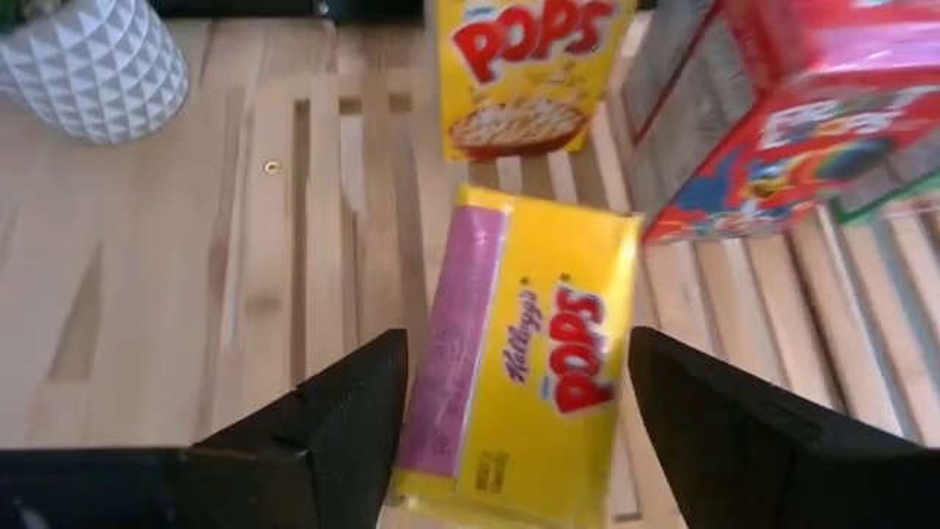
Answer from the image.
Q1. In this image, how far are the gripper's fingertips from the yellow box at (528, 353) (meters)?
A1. 0.010 meters.

